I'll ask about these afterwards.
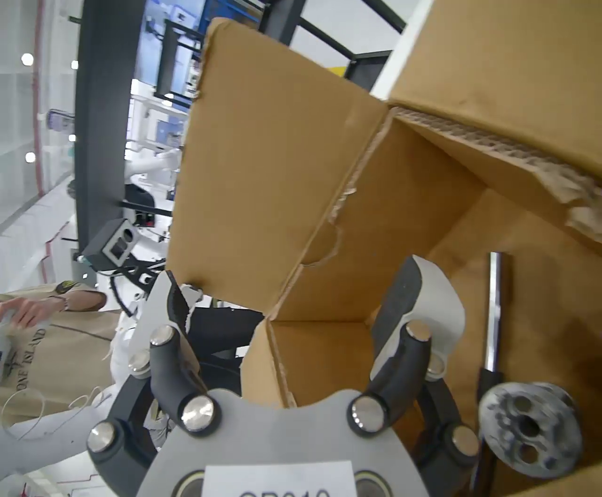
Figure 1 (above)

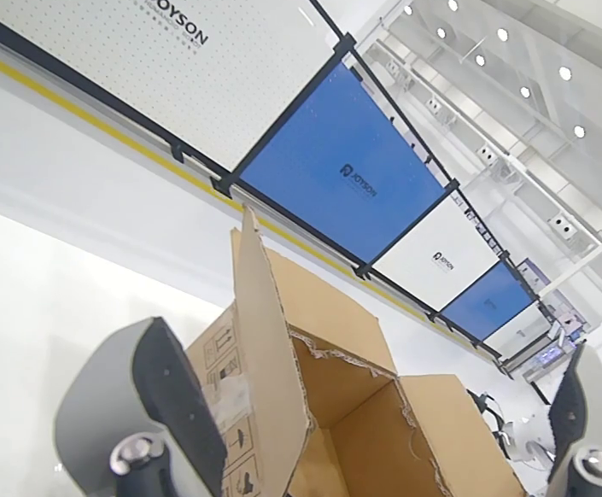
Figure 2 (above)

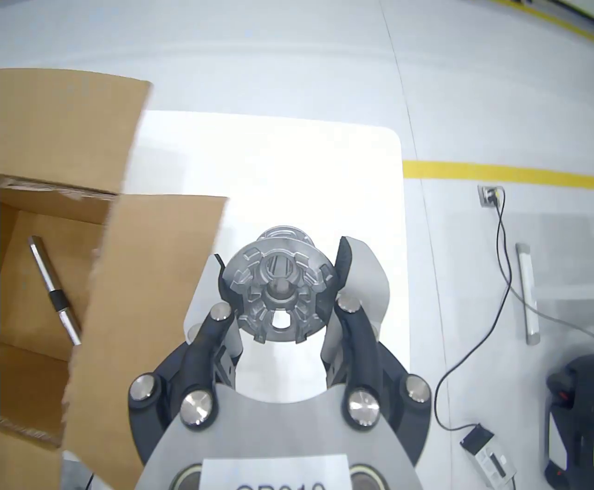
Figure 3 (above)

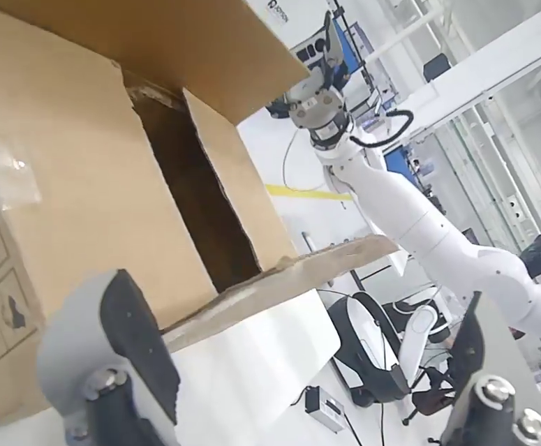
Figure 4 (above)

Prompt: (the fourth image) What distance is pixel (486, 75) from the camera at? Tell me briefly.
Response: Estimated at 653.8 cm.

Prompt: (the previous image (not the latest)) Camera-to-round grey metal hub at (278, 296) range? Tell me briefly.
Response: About 10.7 cm from the camera.

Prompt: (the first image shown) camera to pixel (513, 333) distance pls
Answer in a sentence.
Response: It's roughly 18.1 cm from the lens.

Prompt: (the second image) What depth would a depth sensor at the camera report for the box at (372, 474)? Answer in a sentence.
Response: The box at (372, 474) sits about 54.1 cm away.

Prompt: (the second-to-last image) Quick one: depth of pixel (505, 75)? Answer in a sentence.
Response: It's 131.8 cm away.

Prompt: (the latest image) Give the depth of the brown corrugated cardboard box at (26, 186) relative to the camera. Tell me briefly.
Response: Depth: 18.4 cm.

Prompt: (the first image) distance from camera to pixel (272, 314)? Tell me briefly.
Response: Roughly 25.2 cm.

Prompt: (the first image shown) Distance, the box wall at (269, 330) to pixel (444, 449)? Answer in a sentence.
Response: It comes to 20.0 cm.

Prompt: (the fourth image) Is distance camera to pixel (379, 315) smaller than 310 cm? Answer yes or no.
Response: yes

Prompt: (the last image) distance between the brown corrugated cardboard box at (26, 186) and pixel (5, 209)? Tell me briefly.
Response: Around 2.0 cm.

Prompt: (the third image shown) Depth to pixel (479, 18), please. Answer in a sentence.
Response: That's 140.3 cm.

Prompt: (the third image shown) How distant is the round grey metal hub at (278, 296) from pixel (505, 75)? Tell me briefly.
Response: Approximately 220.5 cm.

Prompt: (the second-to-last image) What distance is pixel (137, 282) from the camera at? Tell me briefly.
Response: Maybe 17.9 cm.

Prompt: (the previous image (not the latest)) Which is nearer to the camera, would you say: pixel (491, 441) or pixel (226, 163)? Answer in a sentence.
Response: Pixel (226, 163) is closest.

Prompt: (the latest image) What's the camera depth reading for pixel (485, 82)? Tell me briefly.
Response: About 655.1 cm.

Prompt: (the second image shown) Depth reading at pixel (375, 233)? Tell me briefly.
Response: Looks like 338.1 cm.

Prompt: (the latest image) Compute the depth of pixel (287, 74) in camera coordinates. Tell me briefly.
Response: Looks like 40.7 cm.

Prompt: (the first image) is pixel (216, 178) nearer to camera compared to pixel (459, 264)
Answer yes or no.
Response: yes

